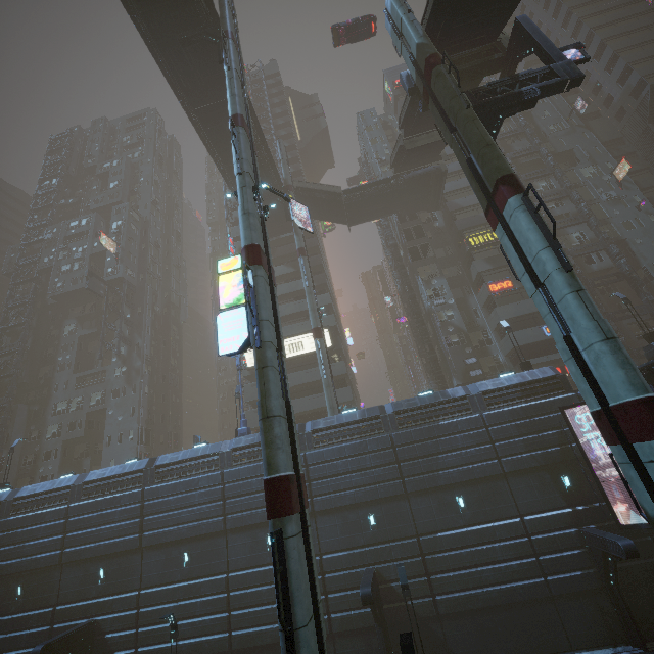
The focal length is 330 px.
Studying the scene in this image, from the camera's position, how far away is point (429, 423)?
866 inches

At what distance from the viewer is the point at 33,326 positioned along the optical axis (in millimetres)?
48812

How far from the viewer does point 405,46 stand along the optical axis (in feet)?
62.8

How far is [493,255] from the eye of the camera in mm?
36156

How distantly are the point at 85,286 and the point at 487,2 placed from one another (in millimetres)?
55015

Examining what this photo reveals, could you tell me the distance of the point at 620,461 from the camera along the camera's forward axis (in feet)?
33.1

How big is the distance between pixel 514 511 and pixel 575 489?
12.2ft

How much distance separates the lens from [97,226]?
177 feet

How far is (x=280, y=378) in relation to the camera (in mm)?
12242

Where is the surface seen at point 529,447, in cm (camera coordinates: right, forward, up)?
(1242, 2002, -735)

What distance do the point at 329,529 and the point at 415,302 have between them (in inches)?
1033

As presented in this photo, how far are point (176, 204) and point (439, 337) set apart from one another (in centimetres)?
5933

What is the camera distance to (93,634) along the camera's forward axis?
20203 millimetres

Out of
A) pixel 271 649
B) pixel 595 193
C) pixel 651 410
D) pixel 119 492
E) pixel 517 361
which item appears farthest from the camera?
pixel 595 193

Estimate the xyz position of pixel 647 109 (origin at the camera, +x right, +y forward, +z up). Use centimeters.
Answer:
(3986, 4069, 2702)

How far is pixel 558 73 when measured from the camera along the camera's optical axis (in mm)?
16047

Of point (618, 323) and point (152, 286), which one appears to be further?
point (152, 286)

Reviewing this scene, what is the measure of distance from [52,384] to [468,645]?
5476 centimetres

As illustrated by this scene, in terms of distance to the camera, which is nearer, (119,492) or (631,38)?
(119,492)

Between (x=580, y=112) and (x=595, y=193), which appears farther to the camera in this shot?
(x=580, y=112)

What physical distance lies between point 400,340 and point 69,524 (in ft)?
162

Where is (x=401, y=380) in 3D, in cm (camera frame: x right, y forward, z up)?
(1651, 7288, -1196)

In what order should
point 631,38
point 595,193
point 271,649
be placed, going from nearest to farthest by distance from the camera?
point 271,649, point 595,193, point 631,38
